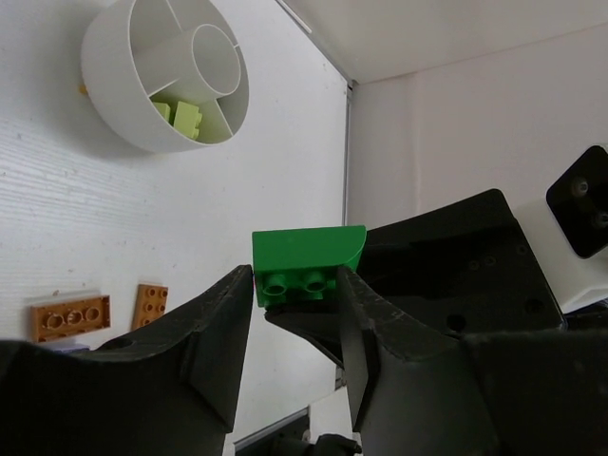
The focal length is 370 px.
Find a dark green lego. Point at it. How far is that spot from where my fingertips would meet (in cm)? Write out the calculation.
Where the fingertips would meet: at (292, 273), depth ≈ 14.9 cm
Dark green lego: at (296, 261), depth ≈ 14.3 cm
Ahead = object depth − fingertip depth = 14.3 − 14.9 = -0.6 cm
Right of the fingertips ≈ 0.2 cm
Down from the fingertips ≈ -0.5 cm
Total distance = √(ahead² + right² + down²) = √((-0.6)² + 0.2² + (-0.5)²) = 0.8 cm
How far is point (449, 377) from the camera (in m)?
0.043
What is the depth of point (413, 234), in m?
0.182
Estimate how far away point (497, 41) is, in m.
0.745
